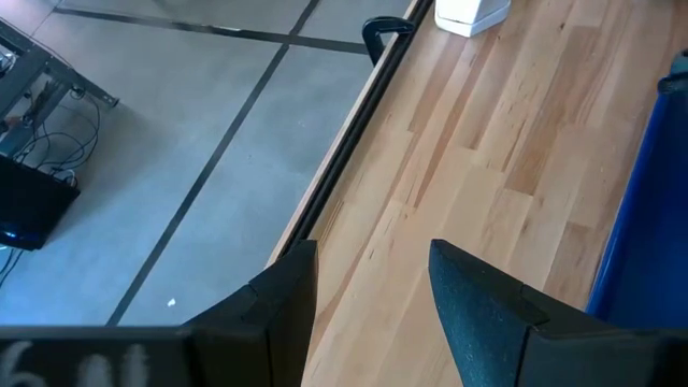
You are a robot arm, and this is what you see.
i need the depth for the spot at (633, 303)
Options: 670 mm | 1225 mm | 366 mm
366 mm

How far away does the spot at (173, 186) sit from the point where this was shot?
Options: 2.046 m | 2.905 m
2.046 m

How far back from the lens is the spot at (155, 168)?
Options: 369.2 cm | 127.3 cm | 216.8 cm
216.8 cm

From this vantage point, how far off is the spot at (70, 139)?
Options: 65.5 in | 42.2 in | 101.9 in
101.9 in

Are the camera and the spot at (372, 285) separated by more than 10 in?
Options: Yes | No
Yes

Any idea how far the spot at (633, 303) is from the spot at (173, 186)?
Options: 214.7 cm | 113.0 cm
214.7 cm

